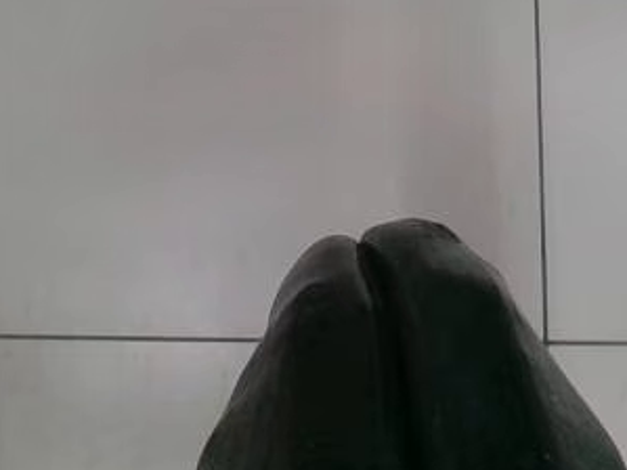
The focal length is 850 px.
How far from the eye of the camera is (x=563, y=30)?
2.114 feet

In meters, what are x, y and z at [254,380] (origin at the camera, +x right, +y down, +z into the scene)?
(-0.005, 0.013, 0.076)

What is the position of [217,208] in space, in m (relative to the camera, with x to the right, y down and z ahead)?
(-0.073, -0.020, 0.636)

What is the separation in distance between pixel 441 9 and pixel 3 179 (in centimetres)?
36.0

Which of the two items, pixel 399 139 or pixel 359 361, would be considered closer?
pixel 359 361

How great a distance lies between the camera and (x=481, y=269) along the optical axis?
78 mm

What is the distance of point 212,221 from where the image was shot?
636 millimetres

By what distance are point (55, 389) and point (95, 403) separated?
3.2 cm

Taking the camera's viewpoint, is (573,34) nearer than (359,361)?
No

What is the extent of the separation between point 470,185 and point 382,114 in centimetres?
8.5

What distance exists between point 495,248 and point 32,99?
1.213 feet

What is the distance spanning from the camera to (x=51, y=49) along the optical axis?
25.42 inches

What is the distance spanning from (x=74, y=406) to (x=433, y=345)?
1.998 ft

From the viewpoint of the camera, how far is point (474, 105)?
0.642 m

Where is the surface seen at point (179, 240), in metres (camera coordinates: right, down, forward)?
(-0.101, 0.004, 0.636)

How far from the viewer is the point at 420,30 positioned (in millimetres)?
645

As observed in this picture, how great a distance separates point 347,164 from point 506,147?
4.76 inches

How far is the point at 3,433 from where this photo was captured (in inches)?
24.97

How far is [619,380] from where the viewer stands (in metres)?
0.631

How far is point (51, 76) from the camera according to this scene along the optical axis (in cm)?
64.4

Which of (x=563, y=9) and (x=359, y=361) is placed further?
(x=563, y=9)
